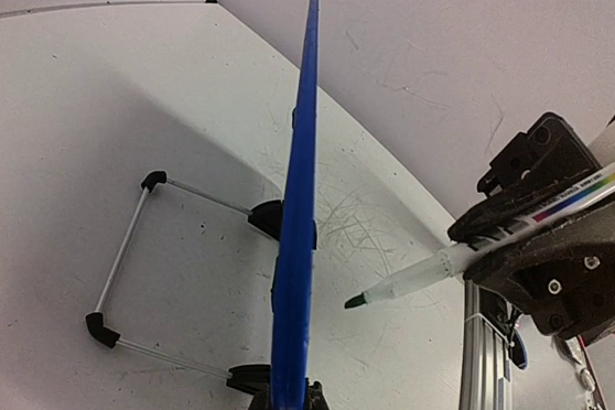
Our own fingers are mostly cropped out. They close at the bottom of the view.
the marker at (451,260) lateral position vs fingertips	51 millimeters right.
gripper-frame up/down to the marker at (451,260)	24 millimeters up.
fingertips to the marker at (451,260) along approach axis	34 millimeters.
